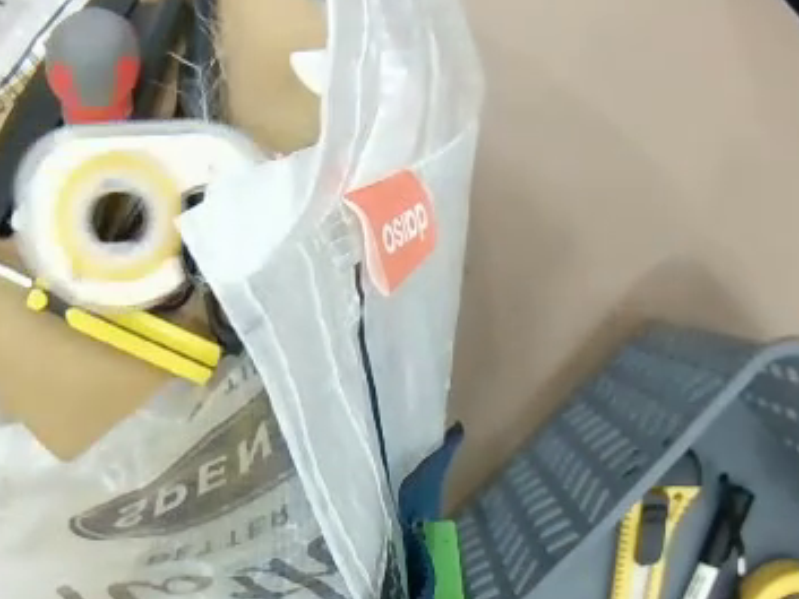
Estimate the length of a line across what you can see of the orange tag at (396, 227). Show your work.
Real size ≈ 1.3 cm
Endpoints: (382, 181), (411, 272)
Apparent size = √((411 - 382)² + (272 - 181)²) = 96 px
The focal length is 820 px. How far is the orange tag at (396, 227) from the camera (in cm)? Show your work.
Depth = focal length · real size / apparent size = 820 · 1.3 / 96 = 11.1 cm
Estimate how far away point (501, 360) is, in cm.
36.9
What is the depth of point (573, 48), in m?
0.338
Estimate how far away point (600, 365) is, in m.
0.370
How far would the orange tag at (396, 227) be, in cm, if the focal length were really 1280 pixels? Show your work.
Depth = focal length · real size / apparent size = 1280 · 1.3 / 96 = 17.3 cm
